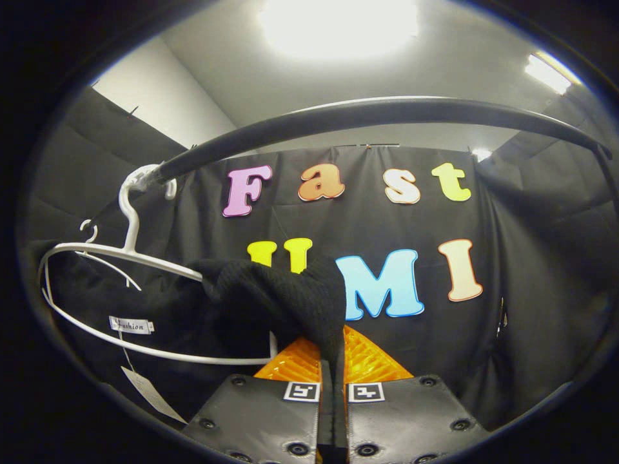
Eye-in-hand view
### how far away is the rail @ x=385, y=116 from the camera in this shot
~8 cm

### The surface at x=258, y=182: more than 50 cm from the lens or not? (yes/no)
yes

### What's the 3D distance the rail @ x=385, y=116 to the surface at x=419, y=243?
~80 cm

### Verify: the surface at x=258, y=113 has smaller depth from the camera than the surface at x=293, y=231. (yes/no)
no

### The surface at x=419, y=243 is how far from the camera?
~76 cm

### Which of the surface at x=403, y=236 and the surface at x=253, y=165 is at the front, depth-wise?
the surface at x=403, y=236

### Need depth of the surface at x=383, y=241 from the camera.
~80 cm

